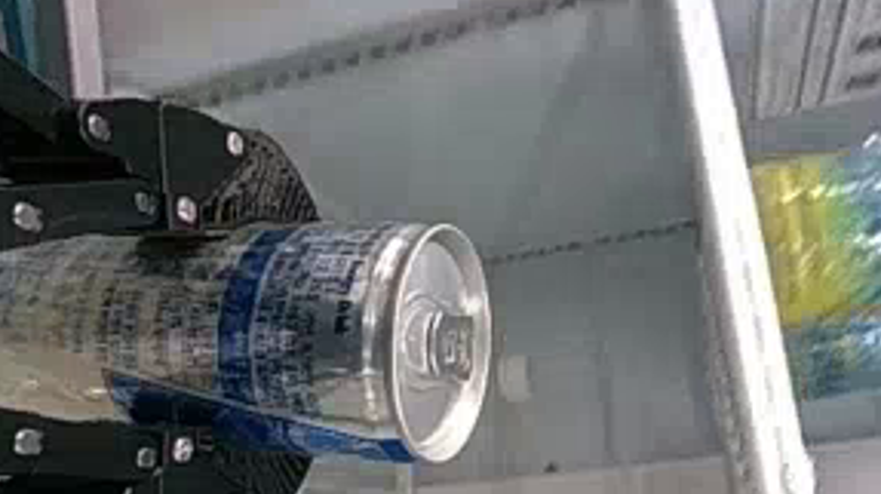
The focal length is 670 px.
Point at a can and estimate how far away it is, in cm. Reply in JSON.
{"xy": [250, 335], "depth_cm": 12.6}
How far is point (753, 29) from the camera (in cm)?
34.5
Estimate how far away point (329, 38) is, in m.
0.330
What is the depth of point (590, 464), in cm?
56.5
